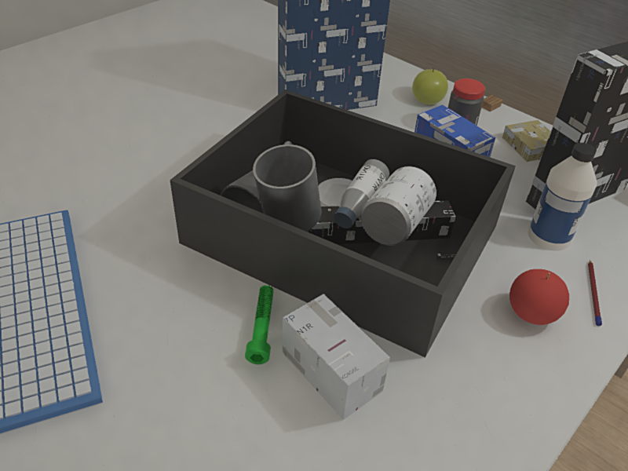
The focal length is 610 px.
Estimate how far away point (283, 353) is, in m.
0.78
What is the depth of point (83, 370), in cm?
72.9
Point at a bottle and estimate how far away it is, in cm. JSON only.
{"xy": [360, 191], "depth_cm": 88.5}
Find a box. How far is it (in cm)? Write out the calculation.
Location: (334, 355)
Edge pixels: (295, 310), (374, 397)
Apparent size = sqrt((374 - 295)^2 + (397 - 310)^2) = 118 px
True size ≈ 13.9 cm
Depth = focal length * true size / apparent size = 610 * 13.9 / 118 = 71.9 cm
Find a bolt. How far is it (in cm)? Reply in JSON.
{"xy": [261, 329], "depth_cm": 77.6}
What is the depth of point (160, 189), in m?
1.01
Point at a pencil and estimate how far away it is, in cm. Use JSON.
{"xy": [594, 294], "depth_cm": 86.8}
